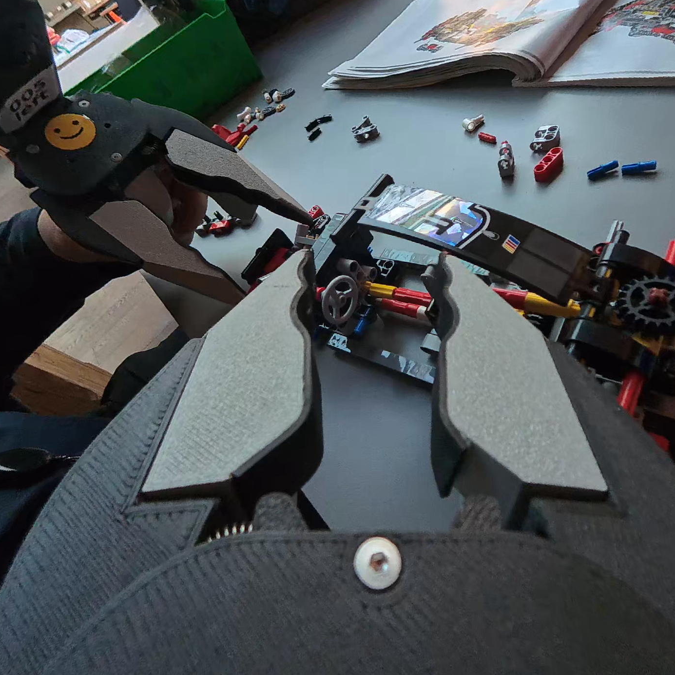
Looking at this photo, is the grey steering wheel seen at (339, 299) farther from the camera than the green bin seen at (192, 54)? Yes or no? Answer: No.
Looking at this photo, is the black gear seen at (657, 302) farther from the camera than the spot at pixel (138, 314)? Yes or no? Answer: No.
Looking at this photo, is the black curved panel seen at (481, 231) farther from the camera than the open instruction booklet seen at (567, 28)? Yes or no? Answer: No.
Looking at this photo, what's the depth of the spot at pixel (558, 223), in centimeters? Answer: Its depth is about 20.0 centimeters.
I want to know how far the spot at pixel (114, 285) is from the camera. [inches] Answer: Estimated at 83.6 inches.
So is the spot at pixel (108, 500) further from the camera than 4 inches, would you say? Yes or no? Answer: No.
